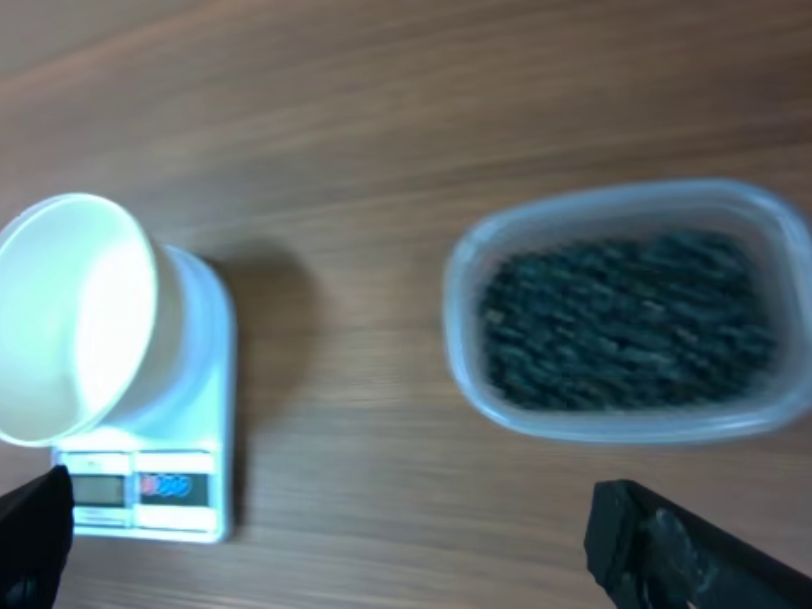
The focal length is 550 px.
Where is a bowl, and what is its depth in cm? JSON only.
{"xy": [633, 210], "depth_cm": 27.3}
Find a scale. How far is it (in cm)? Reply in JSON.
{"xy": [148, 464], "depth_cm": 39.7}
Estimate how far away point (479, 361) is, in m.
0.291
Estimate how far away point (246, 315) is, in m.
0.422
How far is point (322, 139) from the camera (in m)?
0.434
